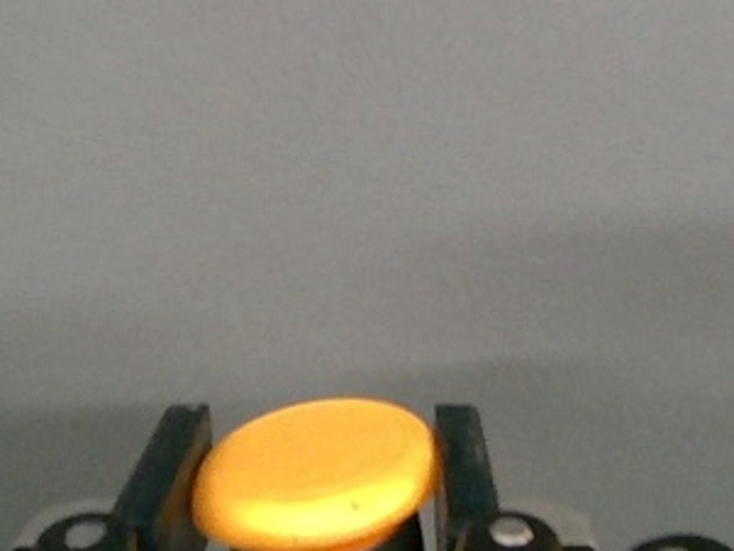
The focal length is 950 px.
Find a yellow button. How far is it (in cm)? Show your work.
Location: (315, 479)
Opposite edges: (194, 502), (437, 461)
Size in the image = √((437 - 194)² + (502 - 461)²) = 246 px
True size ≈ 3.6 cm
Distance = focal length · true size / size in the image = 950 · 3.6 / 246 = 13.9 cm
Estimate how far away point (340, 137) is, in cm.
22.7
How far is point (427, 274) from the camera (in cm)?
23.4
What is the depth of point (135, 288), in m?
0.226
